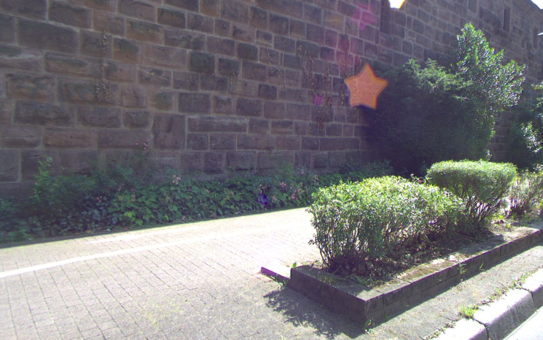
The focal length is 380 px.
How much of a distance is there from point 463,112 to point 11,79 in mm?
11178

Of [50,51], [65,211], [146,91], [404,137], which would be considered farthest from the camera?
[404,137]

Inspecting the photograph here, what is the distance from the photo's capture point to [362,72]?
1091cm

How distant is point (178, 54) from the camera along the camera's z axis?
24.2 feet

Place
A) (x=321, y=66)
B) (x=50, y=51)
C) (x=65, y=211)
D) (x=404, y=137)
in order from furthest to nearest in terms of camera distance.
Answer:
1. (x=404, y=137)
2. (x=321, y=66)
3. (x=50, y=51)
4. (x=65, y=211)

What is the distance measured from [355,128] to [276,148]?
3052 mm

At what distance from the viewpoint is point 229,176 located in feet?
26.9

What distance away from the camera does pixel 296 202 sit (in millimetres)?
7564

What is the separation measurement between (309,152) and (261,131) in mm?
1660

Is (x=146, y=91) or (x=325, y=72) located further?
(x=325, y=72)

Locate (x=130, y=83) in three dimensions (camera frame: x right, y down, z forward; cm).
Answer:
(-255, -151, 690)

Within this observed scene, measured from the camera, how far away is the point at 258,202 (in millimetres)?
7067

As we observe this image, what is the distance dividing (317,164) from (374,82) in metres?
3.09

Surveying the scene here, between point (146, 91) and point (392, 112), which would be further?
point (392, 112)

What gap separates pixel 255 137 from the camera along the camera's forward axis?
8.72 metres

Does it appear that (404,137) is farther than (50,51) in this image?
Yes

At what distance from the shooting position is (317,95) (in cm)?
972

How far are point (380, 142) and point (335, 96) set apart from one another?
2125 mm

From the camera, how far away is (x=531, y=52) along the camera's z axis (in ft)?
64.9

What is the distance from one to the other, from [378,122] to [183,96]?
20.1 ft

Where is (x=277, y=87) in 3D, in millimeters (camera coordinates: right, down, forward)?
(145, -1905, 8990)

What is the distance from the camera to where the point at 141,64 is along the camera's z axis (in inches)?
275

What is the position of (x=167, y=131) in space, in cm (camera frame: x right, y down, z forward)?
(-201, -72, 741)
